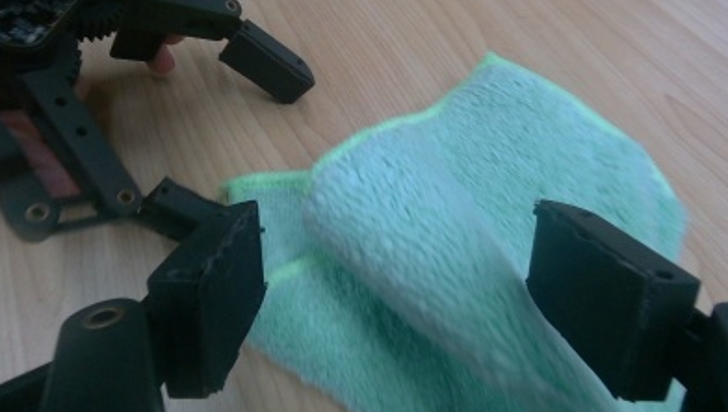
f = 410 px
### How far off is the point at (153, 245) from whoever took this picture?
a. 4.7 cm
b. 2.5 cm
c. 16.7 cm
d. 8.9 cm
c

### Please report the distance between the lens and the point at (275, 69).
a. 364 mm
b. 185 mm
b

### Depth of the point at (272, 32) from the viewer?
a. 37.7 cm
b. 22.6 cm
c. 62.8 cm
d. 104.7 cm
b

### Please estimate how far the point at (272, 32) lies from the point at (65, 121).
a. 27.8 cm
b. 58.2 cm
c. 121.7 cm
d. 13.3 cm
d

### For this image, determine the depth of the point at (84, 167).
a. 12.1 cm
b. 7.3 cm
a

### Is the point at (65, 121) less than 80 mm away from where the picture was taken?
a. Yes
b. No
b

